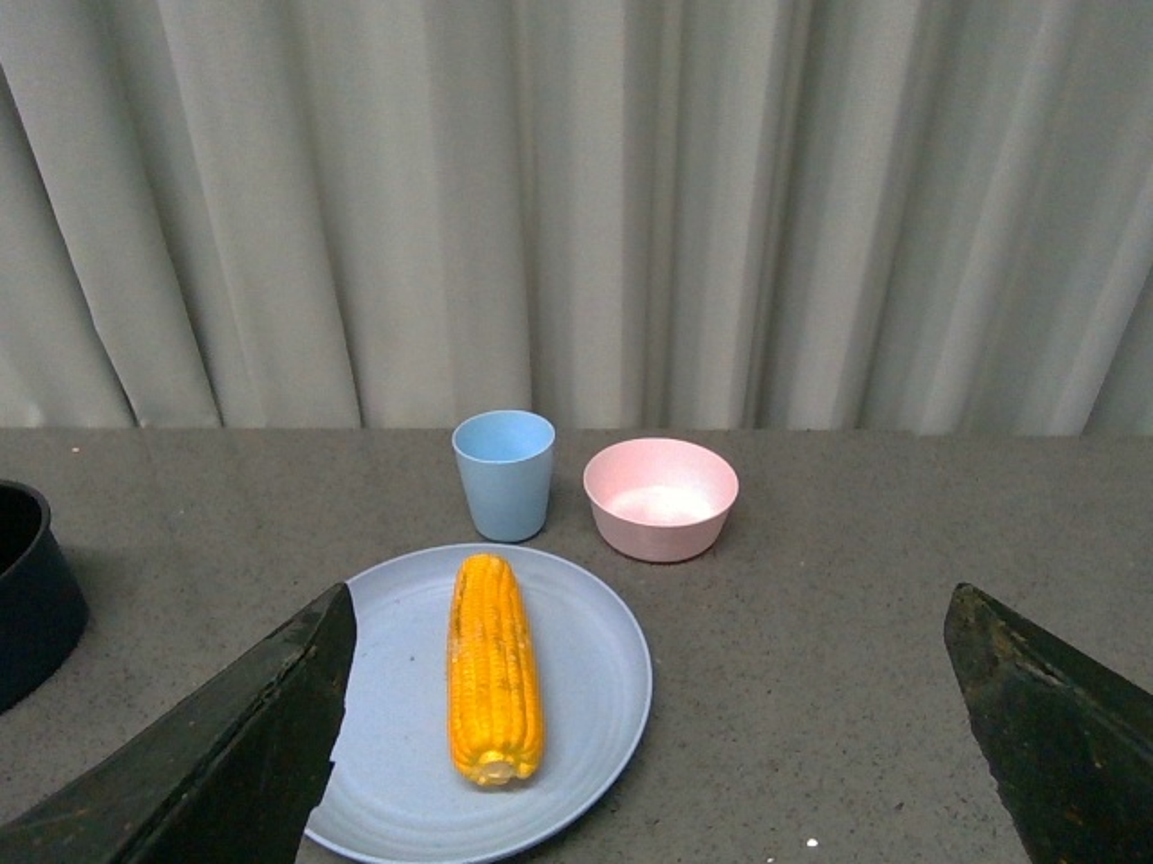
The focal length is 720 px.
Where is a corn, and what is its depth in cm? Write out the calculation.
Position in the image: (494, 693)
Opposite edges: (448, 674), (533, 664)
Size in pixels = sqrt((533 - 448)**2 + (674 - 664)**2) = 86 px
True size ~ 4.7 cm
Distance from the camera = focal length * true size / size in pixels = 720 * 4.7 / 86 = 39.3 cm
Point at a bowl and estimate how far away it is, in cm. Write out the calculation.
Position in the image: (662, 494)
Opposite edges: (591, 500), (734, 500)
Size in pixels = 734 - 591 = 143 px
True size ~ 11.3 cm
Distance from the camera = focal length * true size / size in pixels = 720 * 11.3 / 143 = 56.9 cm
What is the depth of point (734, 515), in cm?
59.3
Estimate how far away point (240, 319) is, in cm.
65.0
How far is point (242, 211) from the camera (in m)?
0.595
